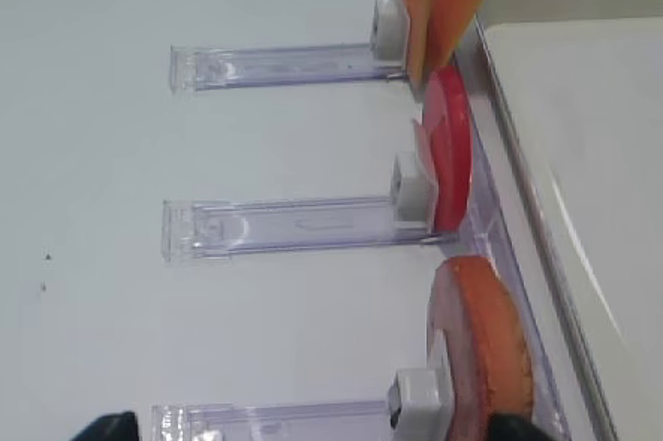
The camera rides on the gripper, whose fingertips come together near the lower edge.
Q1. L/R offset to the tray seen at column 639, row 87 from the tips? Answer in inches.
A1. 8.2 inches right

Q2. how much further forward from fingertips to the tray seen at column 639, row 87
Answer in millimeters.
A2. 361 millimeters

